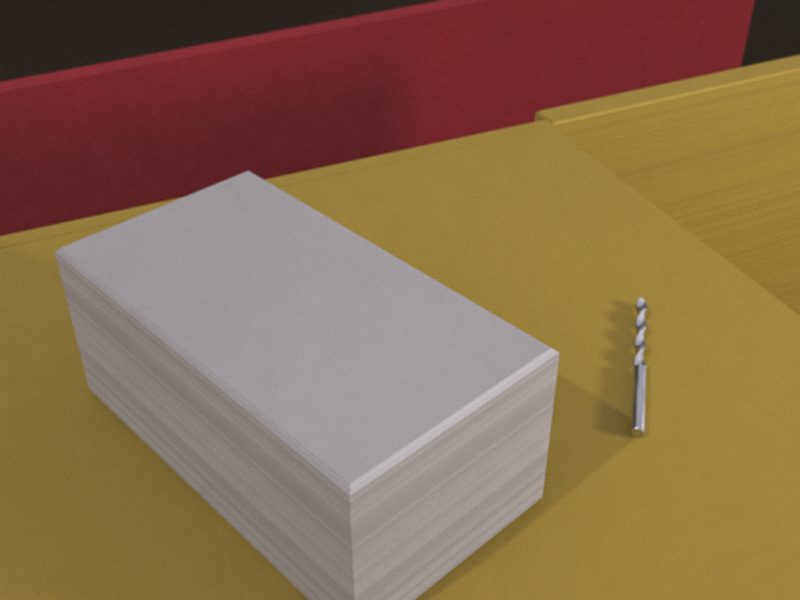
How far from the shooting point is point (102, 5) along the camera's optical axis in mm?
2454

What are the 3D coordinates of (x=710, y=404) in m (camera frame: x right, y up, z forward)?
(0.085, -0.029, 0.269)

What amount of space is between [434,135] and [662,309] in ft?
2.279

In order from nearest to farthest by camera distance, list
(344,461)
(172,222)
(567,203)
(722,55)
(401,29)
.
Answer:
1. (344,461)
2. (172,222)
3. (567,203)
4. (401,29)
5. (722,55)

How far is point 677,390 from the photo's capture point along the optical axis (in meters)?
0.273

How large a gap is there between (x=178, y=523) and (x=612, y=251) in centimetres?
17.3

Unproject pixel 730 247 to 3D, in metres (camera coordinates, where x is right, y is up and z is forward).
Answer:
(0.171, 0.027, 0.506)

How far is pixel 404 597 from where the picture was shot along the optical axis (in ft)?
0.694

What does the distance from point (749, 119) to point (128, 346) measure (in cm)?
33.6

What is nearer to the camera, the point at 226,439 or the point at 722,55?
the point at 226,439

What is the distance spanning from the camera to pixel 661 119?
436 millimetres

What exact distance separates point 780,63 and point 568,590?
0.332 m

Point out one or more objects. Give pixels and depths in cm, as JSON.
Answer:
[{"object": "block", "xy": [313, 386], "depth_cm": 20.2}]

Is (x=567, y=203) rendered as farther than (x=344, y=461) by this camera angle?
Yes

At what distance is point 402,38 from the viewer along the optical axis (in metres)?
0.900

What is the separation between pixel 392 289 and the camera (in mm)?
230

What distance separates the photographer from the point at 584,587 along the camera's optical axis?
0.220m

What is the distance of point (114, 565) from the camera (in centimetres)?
22.5
